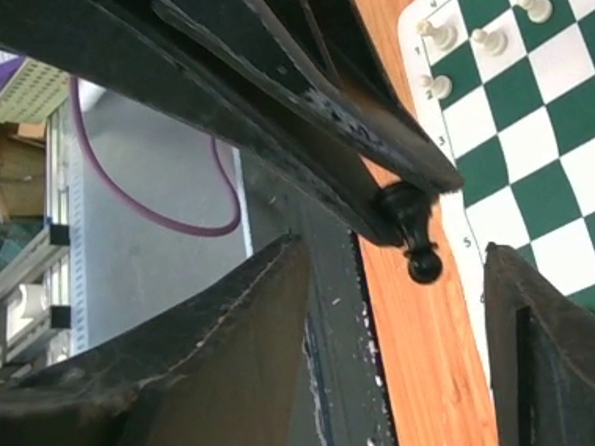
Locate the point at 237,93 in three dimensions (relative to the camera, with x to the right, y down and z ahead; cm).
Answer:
(-1.2, -2.8, 14.6)

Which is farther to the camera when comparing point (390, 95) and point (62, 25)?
point (390, 95)

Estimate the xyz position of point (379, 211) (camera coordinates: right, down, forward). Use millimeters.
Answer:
(20, -3, 158)

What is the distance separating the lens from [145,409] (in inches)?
2.61

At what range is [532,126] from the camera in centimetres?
38.7

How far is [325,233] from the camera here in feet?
1.752

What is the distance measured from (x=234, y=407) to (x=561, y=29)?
1.171ft

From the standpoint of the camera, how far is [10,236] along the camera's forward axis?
2.914 meters

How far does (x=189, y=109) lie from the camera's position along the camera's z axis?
0.483 ft

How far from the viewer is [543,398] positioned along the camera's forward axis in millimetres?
69

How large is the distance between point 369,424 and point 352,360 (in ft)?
0.153

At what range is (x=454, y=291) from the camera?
0.425m

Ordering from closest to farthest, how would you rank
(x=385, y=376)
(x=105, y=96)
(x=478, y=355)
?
(x=478, y=355), (x=385, y=376), (x=105, y=96)

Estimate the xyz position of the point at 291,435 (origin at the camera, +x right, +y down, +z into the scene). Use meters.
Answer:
(-0.001, 0.161, 0.534)

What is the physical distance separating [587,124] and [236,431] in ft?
1.063

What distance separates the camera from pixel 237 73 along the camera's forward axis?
148mm

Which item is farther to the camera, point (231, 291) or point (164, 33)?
point (164, 33)

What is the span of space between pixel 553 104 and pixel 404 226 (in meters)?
0.264

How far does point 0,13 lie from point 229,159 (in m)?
0.523

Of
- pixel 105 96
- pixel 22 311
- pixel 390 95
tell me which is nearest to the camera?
pixel 390 95

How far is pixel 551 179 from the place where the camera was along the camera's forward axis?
372mm

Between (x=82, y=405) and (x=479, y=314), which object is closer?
(x=82, y=405)

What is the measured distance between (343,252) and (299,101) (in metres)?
0.377
